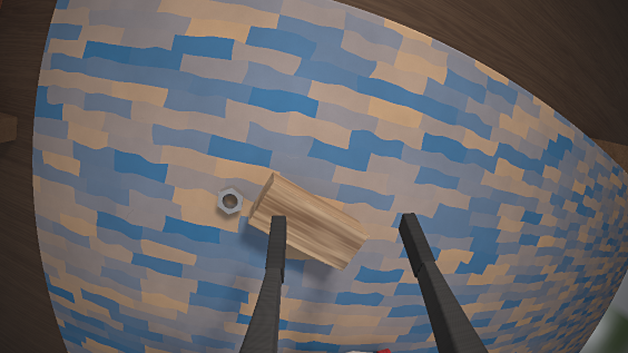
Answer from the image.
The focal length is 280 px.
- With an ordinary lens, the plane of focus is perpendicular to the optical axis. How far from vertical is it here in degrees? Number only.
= 73
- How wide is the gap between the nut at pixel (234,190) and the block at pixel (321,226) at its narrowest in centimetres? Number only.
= 0.7
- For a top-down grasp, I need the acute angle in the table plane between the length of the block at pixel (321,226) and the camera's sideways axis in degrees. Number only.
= 33
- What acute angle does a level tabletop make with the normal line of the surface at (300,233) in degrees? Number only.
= 90
